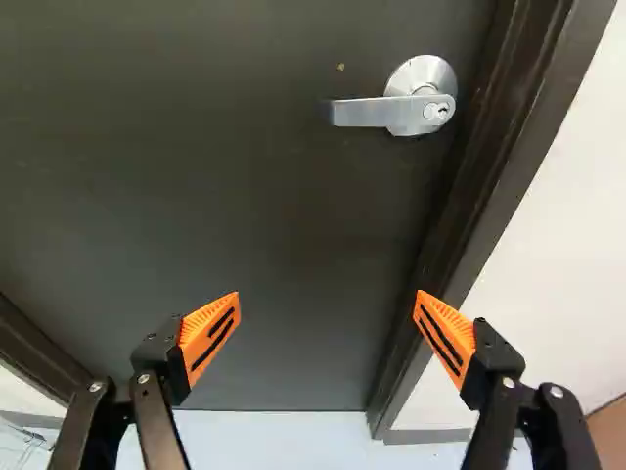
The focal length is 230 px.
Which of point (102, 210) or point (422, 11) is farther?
point (102, 210)

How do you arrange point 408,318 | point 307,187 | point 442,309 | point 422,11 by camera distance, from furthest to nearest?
point 408,318
point 307,187
point 422,11
point 442,309

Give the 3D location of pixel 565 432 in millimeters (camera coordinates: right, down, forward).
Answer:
(90, 70, 81)

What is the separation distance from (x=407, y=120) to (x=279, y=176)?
0.586 feet

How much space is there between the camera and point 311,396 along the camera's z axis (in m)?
0.78

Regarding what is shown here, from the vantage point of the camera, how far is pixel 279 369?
26.37 inches

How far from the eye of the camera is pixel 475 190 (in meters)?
0.28

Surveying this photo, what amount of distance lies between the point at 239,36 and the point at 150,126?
0.514 feet

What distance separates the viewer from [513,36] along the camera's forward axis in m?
0.21

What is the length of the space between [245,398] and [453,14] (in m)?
1.03

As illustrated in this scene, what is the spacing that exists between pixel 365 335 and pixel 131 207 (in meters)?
0.53

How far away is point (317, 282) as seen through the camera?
456mm

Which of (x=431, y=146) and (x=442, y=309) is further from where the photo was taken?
(x=431, y=146)

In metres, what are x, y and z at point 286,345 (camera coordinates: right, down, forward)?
(-0.091, 0.256, 0.589)

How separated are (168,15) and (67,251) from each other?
43.7 cm

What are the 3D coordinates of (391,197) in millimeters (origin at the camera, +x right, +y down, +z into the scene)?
(105, -70, 348)

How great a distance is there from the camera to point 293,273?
0.44 meters

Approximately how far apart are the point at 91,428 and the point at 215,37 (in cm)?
32.9

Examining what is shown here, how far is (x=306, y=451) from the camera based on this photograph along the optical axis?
80.1 cm

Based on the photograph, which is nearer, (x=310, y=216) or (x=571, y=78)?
(x=571, y=78)

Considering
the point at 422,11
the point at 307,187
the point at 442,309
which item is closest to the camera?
the point at 442,309

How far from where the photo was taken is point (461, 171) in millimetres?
293

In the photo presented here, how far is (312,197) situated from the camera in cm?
34.8
